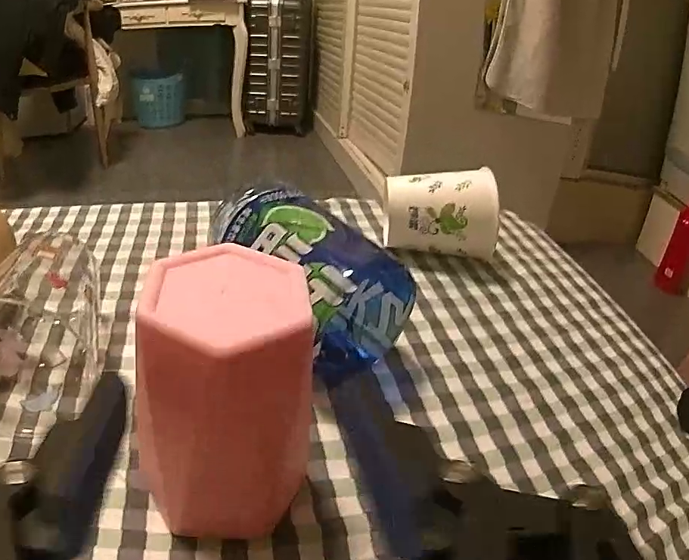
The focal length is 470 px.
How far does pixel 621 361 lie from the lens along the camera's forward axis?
27.9 centimetres

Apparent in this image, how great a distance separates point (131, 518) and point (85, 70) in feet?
6.016

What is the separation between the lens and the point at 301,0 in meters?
1.991

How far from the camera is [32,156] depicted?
5.881 feet

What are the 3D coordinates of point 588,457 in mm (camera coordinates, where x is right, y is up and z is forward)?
(134, -91, 209)

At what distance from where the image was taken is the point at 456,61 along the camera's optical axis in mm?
1161

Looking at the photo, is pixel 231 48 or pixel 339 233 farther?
pixel 231 48

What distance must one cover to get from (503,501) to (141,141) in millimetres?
2354

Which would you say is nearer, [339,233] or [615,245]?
[339,233]

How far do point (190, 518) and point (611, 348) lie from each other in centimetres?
28.8

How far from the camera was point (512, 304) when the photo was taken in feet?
1.047

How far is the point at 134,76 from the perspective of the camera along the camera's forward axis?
7.047ft

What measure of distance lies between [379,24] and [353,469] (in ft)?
5.417

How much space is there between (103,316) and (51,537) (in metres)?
0.216

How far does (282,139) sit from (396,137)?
0.973 m

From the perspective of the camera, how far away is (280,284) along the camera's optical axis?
128mm

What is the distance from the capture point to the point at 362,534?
16.4cm

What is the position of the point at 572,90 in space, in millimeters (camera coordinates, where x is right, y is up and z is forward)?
(755, 569, 1261)

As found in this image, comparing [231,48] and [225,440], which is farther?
[231,48]

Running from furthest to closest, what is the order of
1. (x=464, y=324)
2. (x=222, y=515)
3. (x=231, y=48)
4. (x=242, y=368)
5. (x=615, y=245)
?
(x=231, y=48), (x=615, y=245), (x=464, y=324), (x=222, y=515), (x=242, y=368)

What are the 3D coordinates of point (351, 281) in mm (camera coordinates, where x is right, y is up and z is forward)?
(3, -1, 202)

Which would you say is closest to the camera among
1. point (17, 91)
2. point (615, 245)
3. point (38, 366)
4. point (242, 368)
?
point (242, 368)

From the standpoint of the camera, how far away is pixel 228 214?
0.828ft
